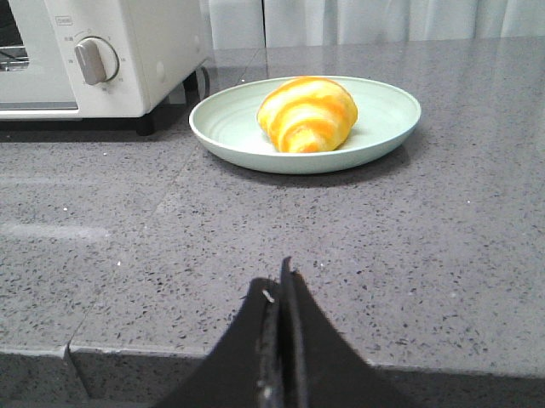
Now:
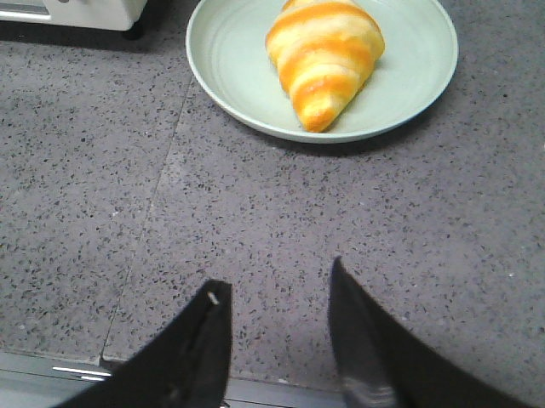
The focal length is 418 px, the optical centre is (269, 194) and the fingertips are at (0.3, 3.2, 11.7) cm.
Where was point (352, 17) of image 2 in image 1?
[326, 83]
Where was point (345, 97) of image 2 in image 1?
[327, 138]
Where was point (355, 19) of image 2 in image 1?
[329, 85]
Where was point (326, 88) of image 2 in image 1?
[308, 128]
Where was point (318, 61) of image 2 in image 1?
[301, 112]
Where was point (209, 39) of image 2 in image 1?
[210, 125]
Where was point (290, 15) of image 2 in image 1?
[276, 90]
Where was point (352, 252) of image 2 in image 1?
[347, 247]
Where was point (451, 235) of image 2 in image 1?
[447, 229]
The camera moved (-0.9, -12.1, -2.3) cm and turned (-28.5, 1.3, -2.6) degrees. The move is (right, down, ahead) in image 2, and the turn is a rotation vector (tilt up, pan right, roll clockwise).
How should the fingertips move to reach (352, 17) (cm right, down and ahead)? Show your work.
In image 1: (326, 83)
Lens distortion: small
Corrected for the turn = (326, 83) rotated by (28.5, -1.3, 2.6) degrees = (346, -196)
Parallax in y = -196 - 17 = -213 px
Pixels from centre = -196 - 194 = -390 px
Depth = (focal length * move down - pixels from centre * move ahead) / parallax = (418 * (-12.1) - (-390) * (-2.3)) / (-213) = (-5057.8 - 897) / (-213) = -5954.8 / (-213) = 28.0 cm
Right of the camera: about 5.5 cm
Down from the camera: about -11.7 cm
Offset = (right, down, depth) - fingertips = (5.5, -11.7, 28.0) - (0.3, 3.2, 11.7) = (5.2, -14.9, 16.3) cm
If I closed now, would that point be between the fingertips? no
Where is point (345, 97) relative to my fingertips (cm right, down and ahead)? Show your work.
In image 1: (327, 138)
Lens distortion: small
Corrected for the turn = (327, 138) rotated by (28.5, -1.3, 2.6) degrees = (338, -107)
Parallax in y = -107 - 97 = -204 px
Pixels from centre = -107 - 194 = -301 px
Depth = (focal length * move down - pixels from centre * move ahead) / parallax = (418 * (-12.1) - (-301) * (-2.3)) / (-204) = (-5057.8 - 692.3) / (-204) = -5750.1 / (-204) = 28.2 cm
Right of the camera = (x - centre x) * depth / focal length = (345 - 269) * 28.2 / 418 = 5.1 cm
Down from the camera = (y - centre y) * depth / focal length = (97 - 194) * 28.2 / 418 = -6.5 cm
Offset = (right, down, depth) - fingertips = (5.1, -6.5, 28.2) - (0.3, 3.2, 11.7) = (4.8, -9.7, 16.5) cm
If I closed now, would that point be between the fingertips? no
